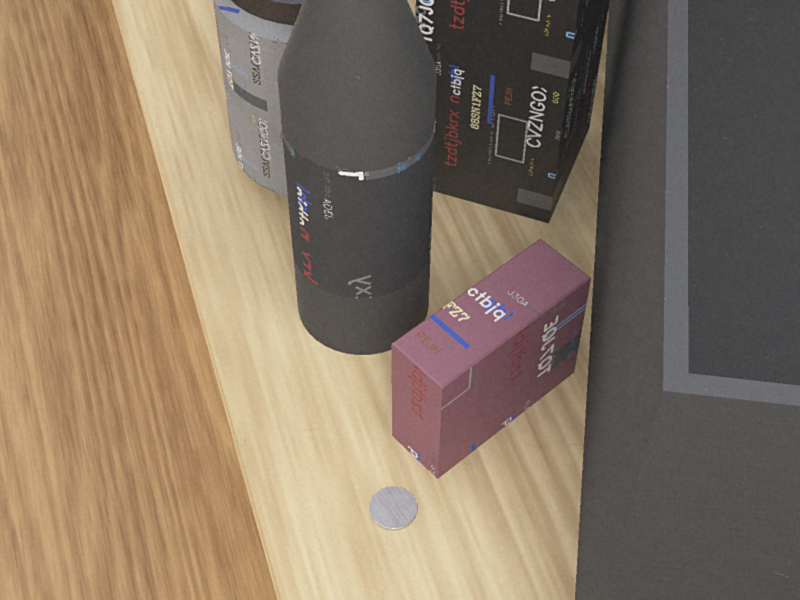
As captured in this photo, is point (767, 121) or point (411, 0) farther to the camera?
point (411, 0)

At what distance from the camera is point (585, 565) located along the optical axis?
0.48 meters

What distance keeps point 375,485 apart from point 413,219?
111 millimetres

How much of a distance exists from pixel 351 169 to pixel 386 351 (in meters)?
0.12

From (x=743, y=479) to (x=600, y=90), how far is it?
39.9 cm

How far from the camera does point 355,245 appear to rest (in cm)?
53.0

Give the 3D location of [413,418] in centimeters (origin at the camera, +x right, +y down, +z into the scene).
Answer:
(0.5, 4.8, 53.2)

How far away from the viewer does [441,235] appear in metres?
0.63

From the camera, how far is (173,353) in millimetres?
1420

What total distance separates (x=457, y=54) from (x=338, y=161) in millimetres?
111

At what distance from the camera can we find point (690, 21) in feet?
2.39

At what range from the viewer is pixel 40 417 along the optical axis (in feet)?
4.49

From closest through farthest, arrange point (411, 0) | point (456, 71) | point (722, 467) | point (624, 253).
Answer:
1. point (722, 467)
2. point (624, 253)
3. point (456, 71)
4. point (411, 0)

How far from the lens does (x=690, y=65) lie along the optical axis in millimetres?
706

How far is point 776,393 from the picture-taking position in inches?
12.08

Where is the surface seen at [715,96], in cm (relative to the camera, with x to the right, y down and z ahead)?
(16.5, -10.6, 69.1)

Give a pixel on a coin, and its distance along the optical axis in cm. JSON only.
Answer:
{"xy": [393, 508], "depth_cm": 53.6}

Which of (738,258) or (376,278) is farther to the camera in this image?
(738,258)
